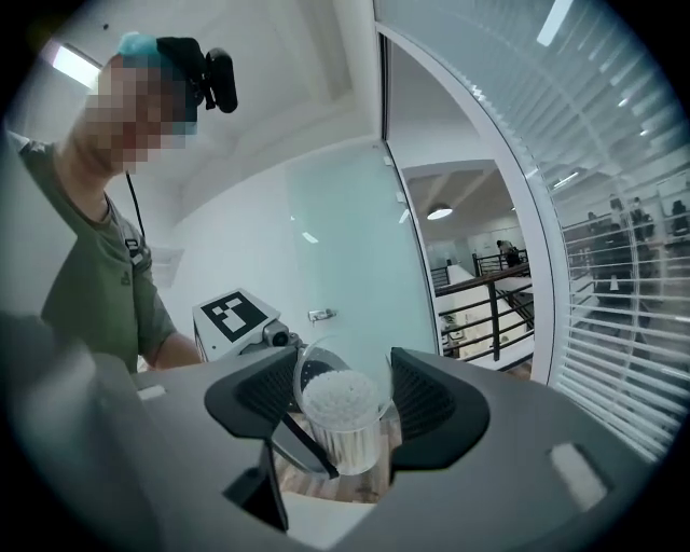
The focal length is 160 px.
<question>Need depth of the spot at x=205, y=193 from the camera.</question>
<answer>around 1509 mm</answer>
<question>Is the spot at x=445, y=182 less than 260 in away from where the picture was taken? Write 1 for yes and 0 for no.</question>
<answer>1</answer>
